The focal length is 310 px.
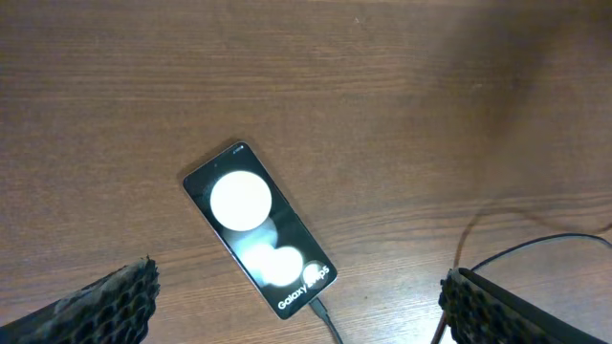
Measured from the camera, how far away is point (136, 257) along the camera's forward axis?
275 mm

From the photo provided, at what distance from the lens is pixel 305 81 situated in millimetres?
322

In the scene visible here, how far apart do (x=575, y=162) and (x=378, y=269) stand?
299 mm

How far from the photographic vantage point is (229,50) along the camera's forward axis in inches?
12.13

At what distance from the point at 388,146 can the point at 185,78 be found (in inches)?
8.55

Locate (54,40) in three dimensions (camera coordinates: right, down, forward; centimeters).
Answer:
(-22.6, -11.8, 27.5)

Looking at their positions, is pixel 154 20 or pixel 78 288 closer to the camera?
pixel 78 288

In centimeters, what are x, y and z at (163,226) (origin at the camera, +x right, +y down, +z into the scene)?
(-13.1, 4.9, 28.1)

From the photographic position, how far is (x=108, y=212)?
27.3 cm

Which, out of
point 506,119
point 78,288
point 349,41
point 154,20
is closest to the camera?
point 78,288

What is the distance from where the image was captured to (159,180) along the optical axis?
11.18 inches

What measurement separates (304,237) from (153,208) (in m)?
0.142

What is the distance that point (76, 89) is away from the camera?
10.85 inches

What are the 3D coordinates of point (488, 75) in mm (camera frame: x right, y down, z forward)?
(220, -117, 373)

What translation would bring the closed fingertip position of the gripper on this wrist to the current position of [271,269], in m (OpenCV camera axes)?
(-0.033, 0.058, 0.197)

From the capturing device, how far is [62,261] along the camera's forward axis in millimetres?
262

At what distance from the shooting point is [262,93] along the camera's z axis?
31.2cm

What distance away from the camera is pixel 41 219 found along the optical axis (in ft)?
0.858

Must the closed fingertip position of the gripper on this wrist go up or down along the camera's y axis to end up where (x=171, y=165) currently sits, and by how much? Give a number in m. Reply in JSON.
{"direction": "up", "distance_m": 0.040}

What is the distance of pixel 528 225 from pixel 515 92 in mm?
163

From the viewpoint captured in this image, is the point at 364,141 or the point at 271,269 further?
the point at 364,141

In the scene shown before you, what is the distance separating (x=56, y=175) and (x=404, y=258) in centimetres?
33.8

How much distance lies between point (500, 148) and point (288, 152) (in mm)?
256

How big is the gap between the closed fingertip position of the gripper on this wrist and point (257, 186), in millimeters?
206

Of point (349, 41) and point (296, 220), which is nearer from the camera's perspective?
point (296, 220)

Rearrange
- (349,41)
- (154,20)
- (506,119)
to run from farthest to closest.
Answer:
(506,119) → (349,41) → (154,20)

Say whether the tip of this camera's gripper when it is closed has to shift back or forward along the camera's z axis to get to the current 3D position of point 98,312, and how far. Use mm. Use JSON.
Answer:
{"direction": "back", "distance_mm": 26}
